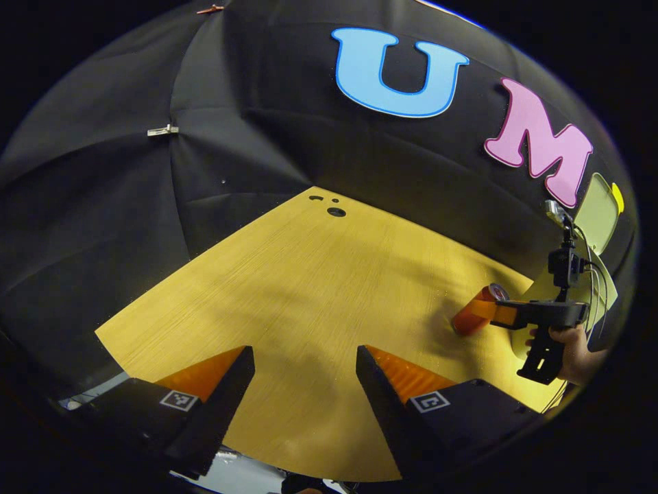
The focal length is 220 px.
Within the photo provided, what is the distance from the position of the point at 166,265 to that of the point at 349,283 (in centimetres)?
61.9

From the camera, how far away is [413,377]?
0.322 ft

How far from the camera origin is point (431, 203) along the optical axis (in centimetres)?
58.4

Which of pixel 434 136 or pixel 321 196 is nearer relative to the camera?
pixel 434 136

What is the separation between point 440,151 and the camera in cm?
46.1

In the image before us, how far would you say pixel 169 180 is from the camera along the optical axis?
493mm

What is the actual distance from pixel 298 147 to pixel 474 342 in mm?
735

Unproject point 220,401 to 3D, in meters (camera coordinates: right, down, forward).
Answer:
(-0.049, 0.084, 0.070)

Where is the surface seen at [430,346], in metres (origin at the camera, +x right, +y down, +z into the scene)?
(0.180, 0.190, 0.313)

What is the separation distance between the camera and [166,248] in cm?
57.7

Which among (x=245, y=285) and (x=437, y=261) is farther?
(x=437, y=261)

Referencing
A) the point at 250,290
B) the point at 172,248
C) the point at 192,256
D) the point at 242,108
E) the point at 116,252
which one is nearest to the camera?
the point at 250,290

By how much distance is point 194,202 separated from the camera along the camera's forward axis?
1.971 feet

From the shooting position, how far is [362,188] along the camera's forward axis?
64.9 cm

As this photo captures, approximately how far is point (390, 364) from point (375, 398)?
1.08 inches

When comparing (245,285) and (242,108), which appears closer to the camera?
(245,285)

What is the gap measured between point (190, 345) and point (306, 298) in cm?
20.2

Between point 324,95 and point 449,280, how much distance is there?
626 mm

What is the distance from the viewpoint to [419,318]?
0.366 metres

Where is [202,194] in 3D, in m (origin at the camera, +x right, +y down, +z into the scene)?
(-0.406, -0.200, 0.611)

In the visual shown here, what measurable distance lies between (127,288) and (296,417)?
0.694 m

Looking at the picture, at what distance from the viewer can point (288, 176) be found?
2.257 ft

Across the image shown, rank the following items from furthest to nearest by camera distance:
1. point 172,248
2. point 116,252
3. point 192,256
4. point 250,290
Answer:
1. point 192,256
2. point 172,248
3. point 116,252
4. point 250,290
